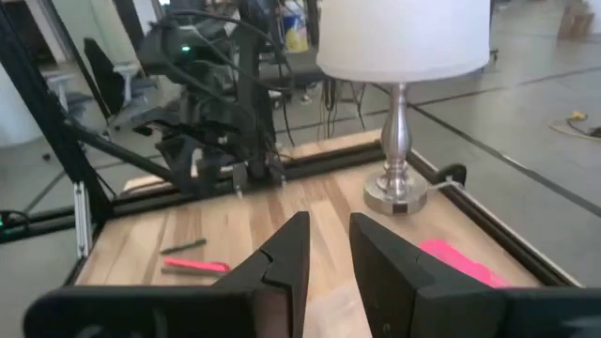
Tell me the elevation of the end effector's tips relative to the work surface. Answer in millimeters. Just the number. 328
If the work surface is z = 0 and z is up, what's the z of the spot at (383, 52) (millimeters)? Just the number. 312
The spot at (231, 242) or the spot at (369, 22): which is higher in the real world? spot at (369, 22)
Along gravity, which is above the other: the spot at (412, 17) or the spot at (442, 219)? spot at (412, 17)
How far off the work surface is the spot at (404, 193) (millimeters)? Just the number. 32
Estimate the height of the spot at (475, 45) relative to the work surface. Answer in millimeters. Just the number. 307
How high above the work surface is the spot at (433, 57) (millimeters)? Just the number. 303
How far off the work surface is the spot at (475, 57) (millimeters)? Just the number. 293
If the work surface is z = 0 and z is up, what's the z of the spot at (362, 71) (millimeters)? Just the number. 289
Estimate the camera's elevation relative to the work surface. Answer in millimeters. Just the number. 402
